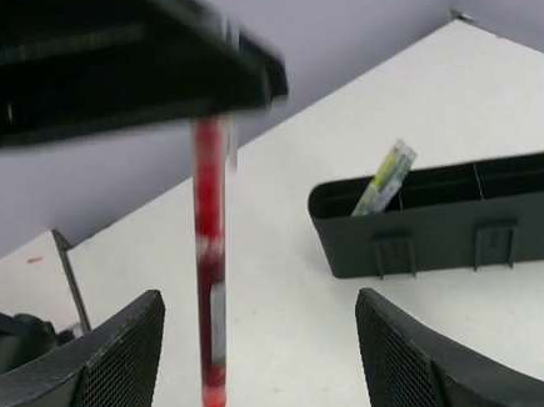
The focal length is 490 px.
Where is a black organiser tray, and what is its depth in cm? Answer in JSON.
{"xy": [498, 211], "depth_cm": 42.5}
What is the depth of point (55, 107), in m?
0.139
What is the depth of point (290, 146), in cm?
69.6
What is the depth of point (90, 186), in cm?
70.8
